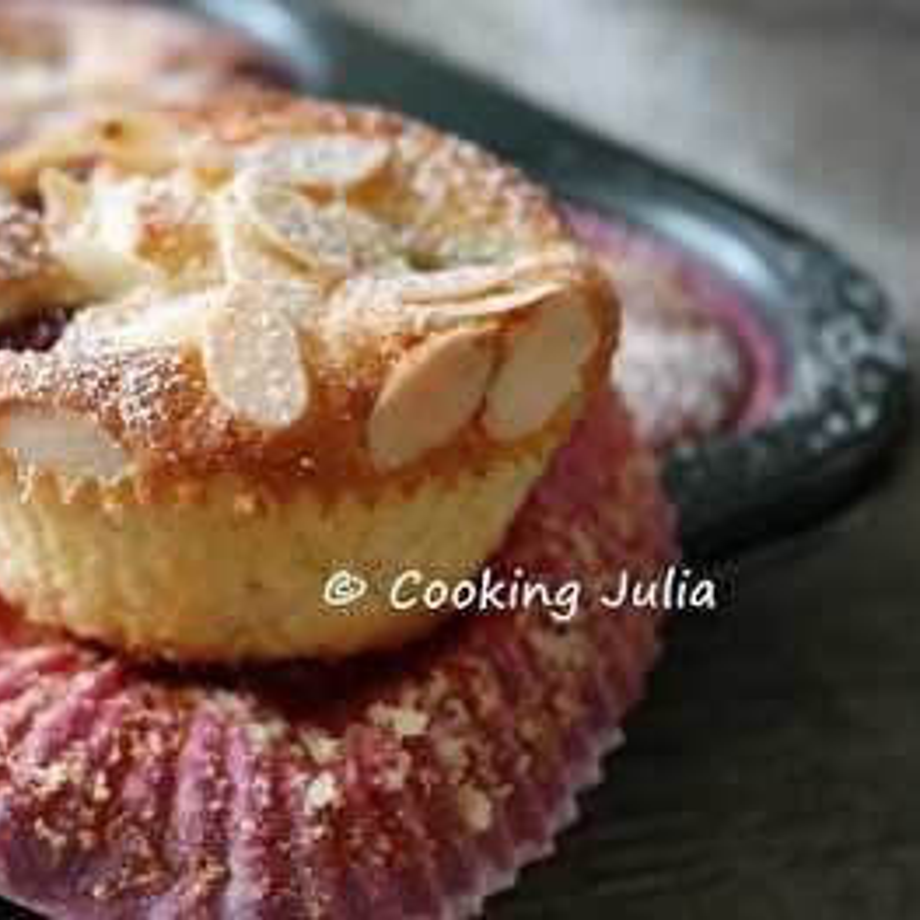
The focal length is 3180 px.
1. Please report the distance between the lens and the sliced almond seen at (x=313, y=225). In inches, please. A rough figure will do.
12 inches
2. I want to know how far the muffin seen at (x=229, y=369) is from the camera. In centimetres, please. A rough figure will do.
29 centimetres
